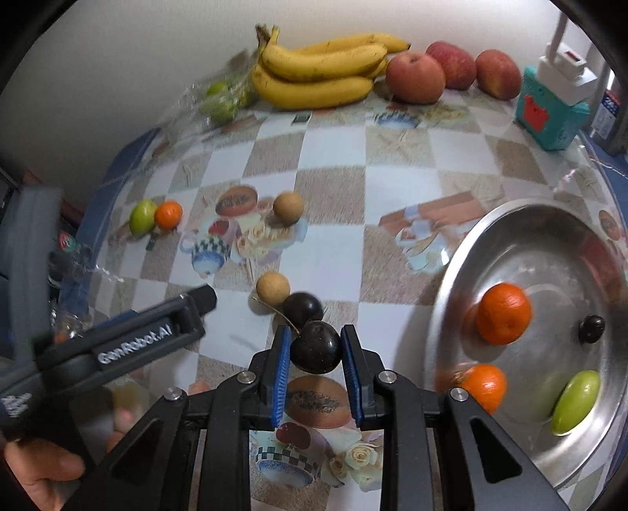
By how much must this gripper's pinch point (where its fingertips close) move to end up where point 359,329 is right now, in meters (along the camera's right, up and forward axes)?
(0.032, -0.005, 0.033)

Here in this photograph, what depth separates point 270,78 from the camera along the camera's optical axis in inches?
9.59

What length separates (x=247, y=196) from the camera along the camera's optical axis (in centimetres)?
23.3

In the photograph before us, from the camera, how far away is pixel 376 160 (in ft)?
0.662

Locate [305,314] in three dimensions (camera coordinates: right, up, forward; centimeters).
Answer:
(-0.4, -2.9, 15.6)

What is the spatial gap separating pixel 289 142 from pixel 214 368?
0.788 ft

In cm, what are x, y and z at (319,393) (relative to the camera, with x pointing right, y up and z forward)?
(0.5, -8.7, 15.4)

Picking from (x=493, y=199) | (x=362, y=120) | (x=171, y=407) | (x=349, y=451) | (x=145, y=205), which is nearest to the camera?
(x=171, y=407)

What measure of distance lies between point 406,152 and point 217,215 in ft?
0.664

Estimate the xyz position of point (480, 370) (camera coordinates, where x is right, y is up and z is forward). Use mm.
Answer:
(99, -59, 108)

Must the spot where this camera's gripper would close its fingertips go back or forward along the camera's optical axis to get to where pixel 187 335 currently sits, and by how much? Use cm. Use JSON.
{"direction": "back", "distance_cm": 3.8}

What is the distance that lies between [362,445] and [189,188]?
0.330 meters

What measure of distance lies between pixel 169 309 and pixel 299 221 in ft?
0.455

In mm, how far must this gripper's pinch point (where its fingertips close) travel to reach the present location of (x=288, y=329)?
18

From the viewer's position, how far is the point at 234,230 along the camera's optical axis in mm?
222

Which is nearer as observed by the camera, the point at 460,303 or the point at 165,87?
the point at 460,303

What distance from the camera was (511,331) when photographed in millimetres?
105

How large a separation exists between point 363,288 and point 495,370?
11.0 centimetres

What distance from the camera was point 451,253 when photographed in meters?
0.159

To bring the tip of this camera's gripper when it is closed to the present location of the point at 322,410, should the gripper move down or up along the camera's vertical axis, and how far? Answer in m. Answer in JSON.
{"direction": "down", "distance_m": 0.062}

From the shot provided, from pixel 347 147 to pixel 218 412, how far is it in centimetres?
23.7

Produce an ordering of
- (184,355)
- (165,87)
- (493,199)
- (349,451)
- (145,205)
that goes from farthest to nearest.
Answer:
(165,87) > (145,205) > (184,355) > (493,199) > (349,451)

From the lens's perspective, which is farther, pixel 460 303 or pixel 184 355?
pixel 184 355

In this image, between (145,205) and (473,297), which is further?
(145,205)

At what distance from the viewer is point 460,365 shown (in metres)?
0.131

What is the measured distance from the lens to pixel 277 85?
0.244m

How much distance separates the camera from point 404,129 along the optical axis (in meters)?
0.208
